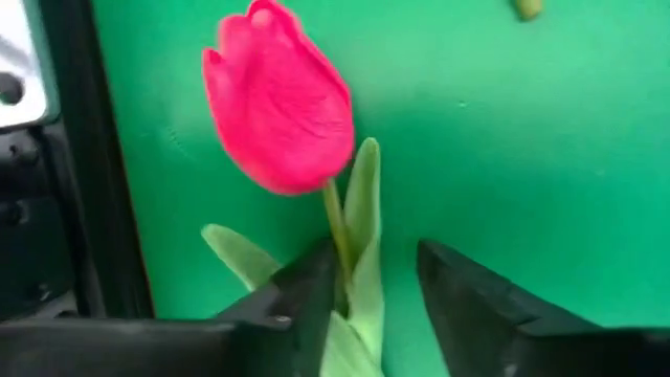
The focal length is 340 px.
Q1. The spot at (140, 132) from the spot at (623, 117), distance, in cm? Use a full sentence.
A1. The estimated distance from the spot at (623, 117) to the spot at (140, 132) is 14.2 centimetres.

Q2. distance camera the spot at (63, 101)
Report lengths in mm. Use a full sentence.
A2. Measured from the camera, the spot at (63, 101) is 99 millimetres away.

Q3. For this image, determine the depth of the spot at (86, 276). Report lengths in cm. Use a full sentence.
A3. The range from the camera to the spot at (86, 276) is 10.6 centimetres.

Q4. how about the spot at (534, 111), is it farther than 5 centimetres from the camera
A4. Yes

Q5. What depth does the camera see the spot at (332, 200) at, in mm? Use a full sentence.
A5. The range from the camera to the spot at (332, 200) is 96 millimetres.

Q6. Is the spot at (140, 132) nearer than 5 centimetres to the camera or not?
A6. No

